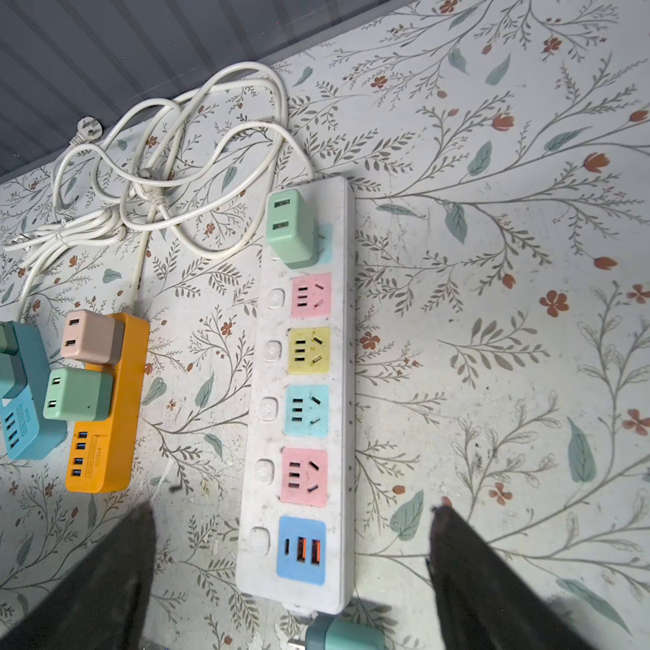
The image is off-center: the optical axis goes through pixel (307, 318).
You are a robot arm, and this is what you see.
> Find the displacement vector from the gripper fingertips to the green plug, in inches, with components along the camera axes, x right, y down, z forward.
[0.0, -4.3, 6.5]
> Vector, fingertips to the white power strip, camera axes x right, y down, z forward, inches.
[0.2, 0.2, 7.0]
